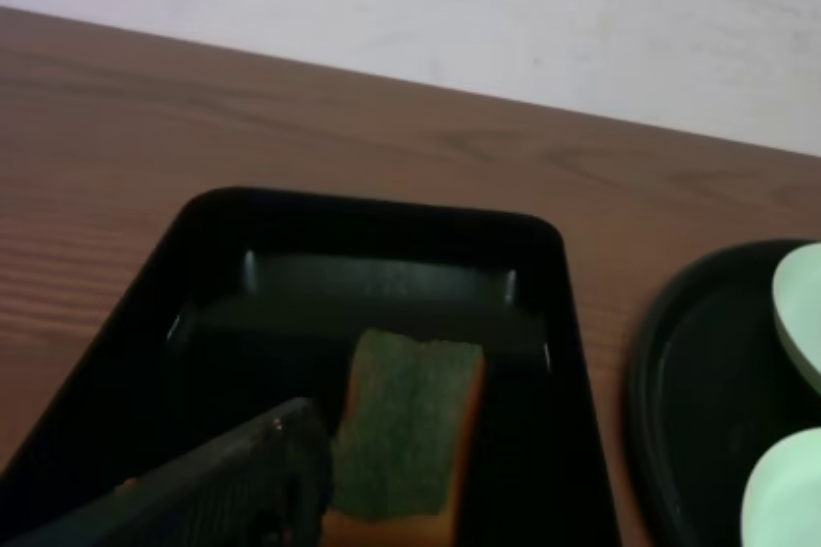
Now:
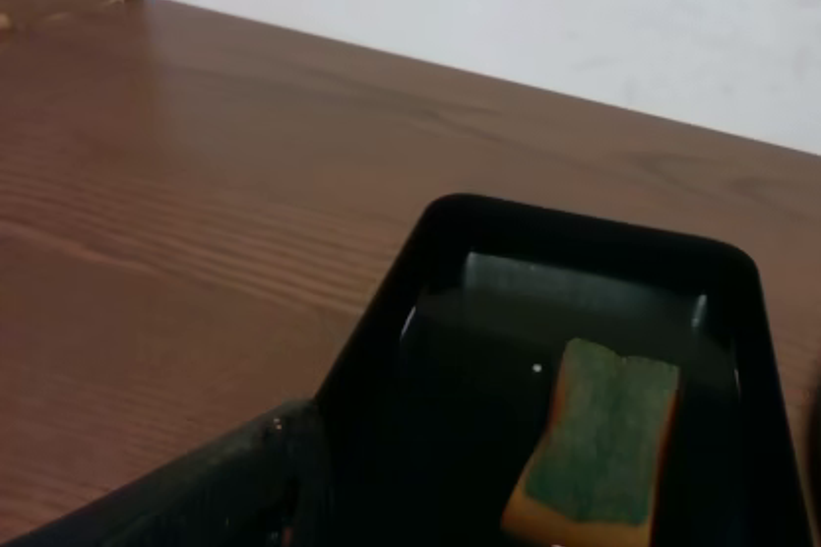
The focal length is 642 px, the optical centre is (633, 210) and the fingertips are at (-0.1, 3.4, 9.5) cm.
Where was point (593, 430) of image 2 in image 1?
[388, 422]
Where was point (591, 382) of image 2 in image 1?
[385, 373]
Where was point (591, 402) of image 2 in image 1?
[385, 394]
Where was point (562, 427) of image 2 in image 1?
[352, 425]
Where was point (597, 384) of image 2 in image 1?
[392, 375]
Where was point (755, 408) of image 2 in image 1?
[562, 376]
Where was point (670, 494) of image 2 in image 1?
[479, 475]
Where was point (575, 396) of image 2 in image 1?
[367, 390]
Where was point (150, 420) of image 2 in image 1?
out of view
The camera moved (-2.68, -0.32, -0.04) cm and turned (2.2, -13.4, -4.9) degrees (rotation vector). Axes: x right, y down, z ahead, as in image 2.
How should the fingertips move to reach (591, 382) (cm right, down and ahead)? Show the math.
Same point in image 1: (385, 373)
Lens distortion: small
Corrected for the turn = (385, 373) rotated by (-2.2, 13.4, 4.9) degrees = (531, 374)
Disparity in x = 531 − 591 = -60 px
Pixels from centre = 531 − 633 = -102 px
Depth = (focal length × move right − pixels from centre × move ahead) / disparity = (642 × (-2.68) − (-102) × (-0.04)) / (-60) = (-1720.56 − 4.08) / (-60) = -1724.64 / (-60) = 28.7 cm
Right of the camera = (x − centre x) × depth / focal length = (591 − 633) × 28.7 / 642 = -1.9 cm
Down from the camera = (y − centre y) × depth / focal length = (382 − 210) × 28.7 / 642 = 7.7 cm
Offset = (right, down, depth) − fingertips = (-1.9, 7.7, 28.7) − (-0.1, 3.4, 9.5) = (-1.8, 4.3, 19.2) cm
Between the fingers? no
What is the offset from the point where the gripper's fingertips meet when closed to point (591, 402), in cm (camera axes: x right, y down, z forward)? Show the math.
Same point in image 1: (385, 394)
Lens distortion: small
Corrected for the turn = (385, 394) rotated by (-2.2, 13.4, 4.9) degrees = (529, 394)
Disparity in x = 529 − 591 = -62 px
Pixels from centre = 529 − 633 = -104 px
Depth = (focal length × move right − pixels from centre × move ahead) / disparity = (642 × (-2.68) − (-104) × (-0.04)) / (-62) = (-1720.56 − 4.16) / (-62) = -1724.72 / (-62) = 27.8 cm
Right of the camera = (x − centre x) × depth / focal length = (591 − 633) × 27.8 / 642 = -1.8 cm
Down from the camera = (y − centre y) × depth / focal length = (402 − 210) × 27.8 / 642 = 8.3 cm
Offset = (right, down, depth) − fingertips = (-1.8, 8.3, 27.8) − (-0.1, 3.4, 9.5) = (-1.7, 4.9, 18.3) cm
Between the fingers? no
